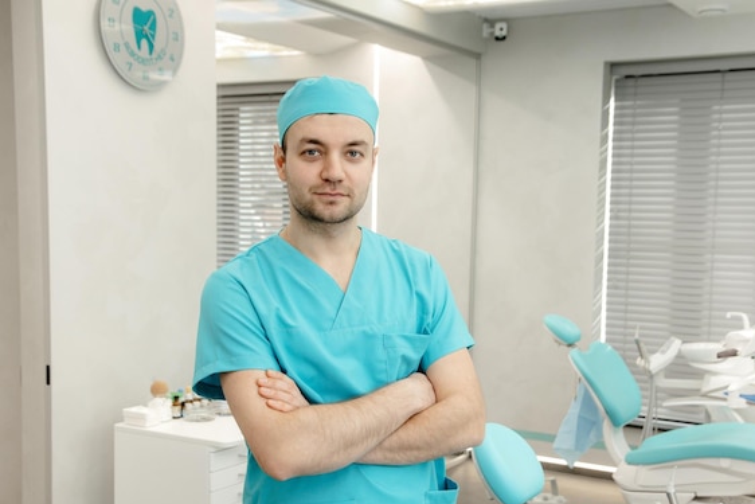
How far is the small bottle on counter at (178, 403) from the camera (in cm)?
308.3
